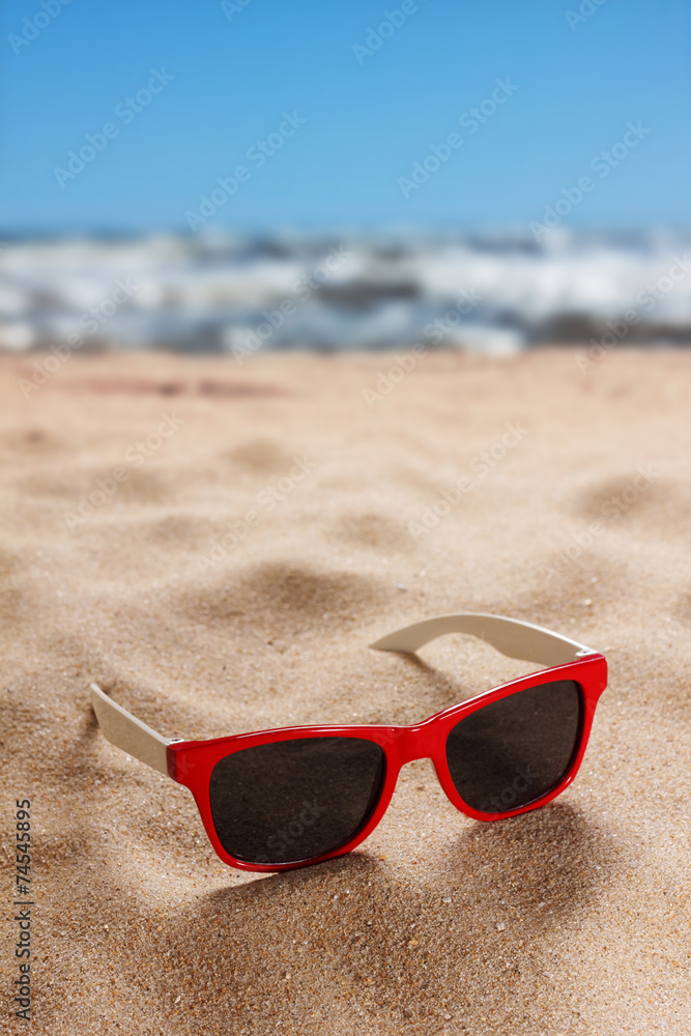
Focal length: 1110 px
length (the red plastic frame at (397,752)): 13.0cm.
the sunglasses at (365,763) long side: 13.2cm.
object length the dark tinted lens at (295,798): 5.5cm.
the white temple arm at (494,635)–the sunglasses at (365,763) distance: 10.9cm.
